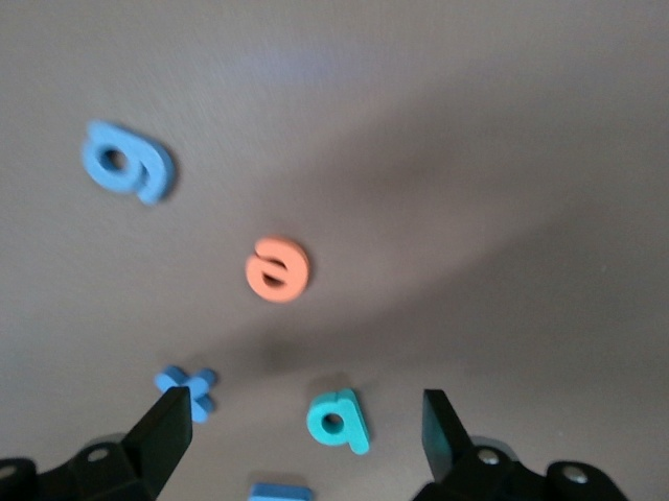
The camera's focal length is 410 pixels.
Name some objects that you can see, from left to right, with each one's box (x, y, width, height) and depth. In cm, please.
- blue letter: [82, 121, 93, 84]; 15.7 cm
- orange letter: [246, 237, 63, 66]; 16.7 cm

